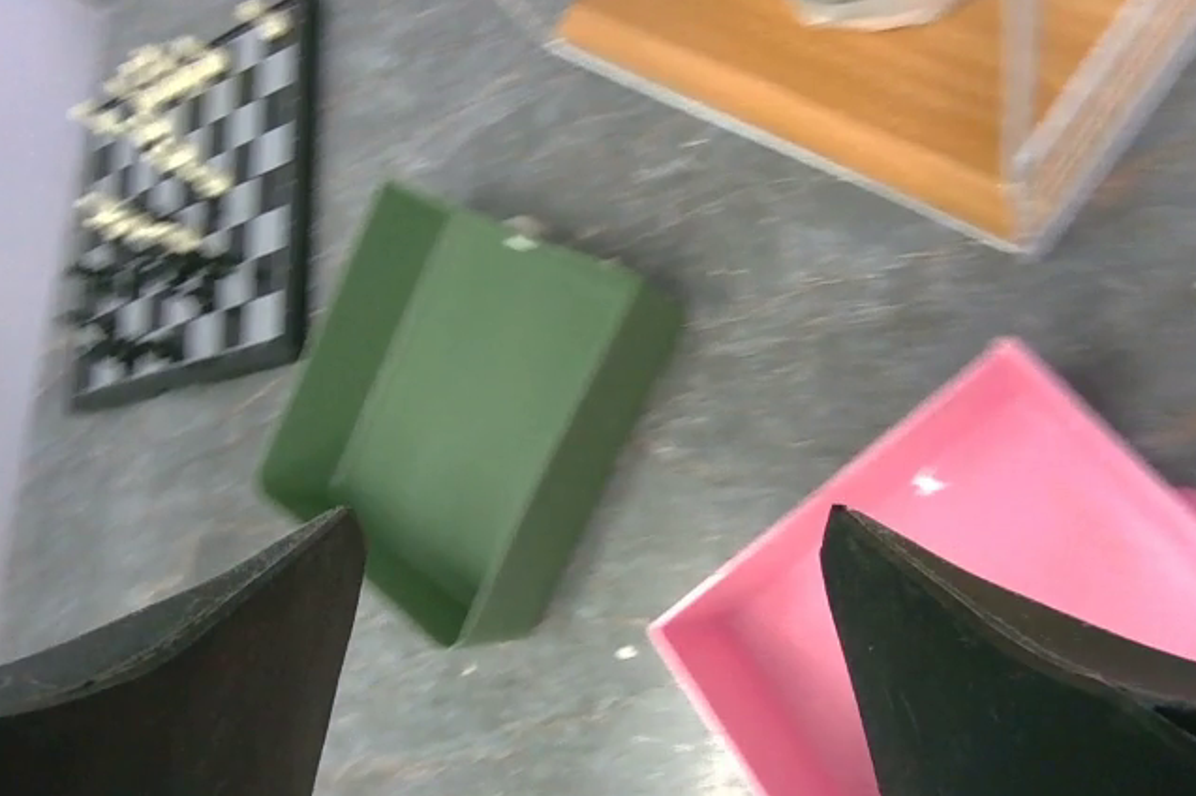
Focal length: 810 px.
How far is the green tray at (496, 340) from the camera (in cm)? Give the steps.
Physical size ≈ 21.1 cm
Opposite edges: (386, 595), (537, 243)
Size in the image = sqrt((537 - 386)^2 + (595 - 243)^2) = 383 px
Depth = focal length * physical size / size in the image = 810 * 21.1 / 383 = 44.6 cm
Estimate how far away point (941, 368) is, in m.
0.343
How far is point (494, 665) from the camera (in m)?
0.435
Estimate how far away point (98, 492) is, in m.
0.655
